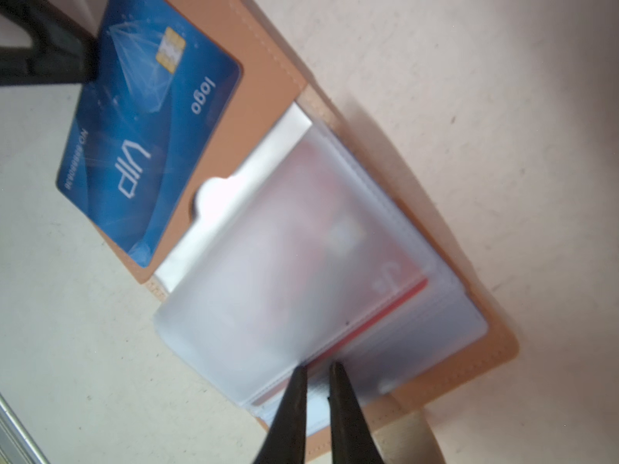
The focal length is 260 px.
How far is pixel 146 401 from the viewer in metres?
0.143

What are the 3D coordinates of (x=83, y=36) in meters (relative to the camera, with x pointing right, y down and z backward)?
(-0.076, -0.062, -0.091)

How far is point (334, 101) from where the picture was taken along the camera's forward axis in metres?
0.081

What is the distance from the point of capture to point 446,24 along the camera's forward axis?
68 millimetres

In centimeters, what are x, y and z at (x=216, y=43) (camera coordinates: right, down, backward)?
(-3.0, -5.7, -8.5)

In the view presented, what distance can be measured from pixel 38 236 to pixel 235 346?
12.6cm

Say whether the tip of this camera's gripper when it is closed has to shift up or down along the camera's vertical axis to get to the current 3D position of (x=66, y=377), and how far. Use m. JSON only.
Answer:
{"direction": "down", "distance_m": 0.032}

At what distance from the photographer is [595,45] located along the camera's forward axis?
0.060 meters

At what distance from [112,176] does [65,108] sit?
4.3cm

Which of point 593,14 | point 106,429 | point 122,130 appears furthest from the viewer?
point 106,429

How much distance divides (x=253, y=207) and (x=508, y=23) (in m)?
0.085

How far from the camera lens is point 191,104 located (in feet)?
0.296

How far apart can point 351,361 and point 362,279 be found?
0.097ft

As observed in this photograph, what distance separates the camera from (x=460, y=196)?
7.6cm

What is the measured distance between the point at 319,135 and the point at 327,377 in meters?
0.079

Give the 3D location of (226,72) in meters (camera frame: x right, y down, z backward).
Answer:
(-0.027, -0.048, -0.086)

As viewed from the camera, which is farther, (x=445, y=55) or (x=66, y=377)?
(x=66, y=377)

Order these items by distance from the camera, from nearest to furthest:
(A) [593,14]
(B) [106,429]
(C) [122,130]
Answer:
(A) [593,14]
(C) [122,130]
(B) [106,429]

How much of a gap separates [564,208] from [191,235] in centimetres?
12.2

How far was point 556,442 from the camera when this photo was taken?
0.082 m

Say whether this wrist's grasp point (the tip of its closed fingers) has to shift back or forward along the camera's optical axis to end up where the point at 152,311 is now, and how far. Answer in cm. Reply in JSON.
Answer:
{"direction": "forward", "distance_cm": 3.2}

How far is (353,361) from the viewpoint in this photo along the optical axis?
0.091 m

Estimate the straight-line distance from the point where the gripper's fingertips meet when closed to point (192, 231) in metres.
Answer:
0.070

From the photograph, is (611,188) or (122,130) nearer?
(611,188)

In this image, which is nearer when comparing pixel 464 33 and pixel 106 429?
pixel 464 33

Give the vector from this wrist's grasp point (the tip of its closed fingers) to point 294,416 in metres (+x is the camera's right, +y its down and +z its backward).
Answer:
(-0.006, -0.004, 0.025)

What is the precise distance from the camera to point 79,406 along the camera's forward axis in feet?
0.539
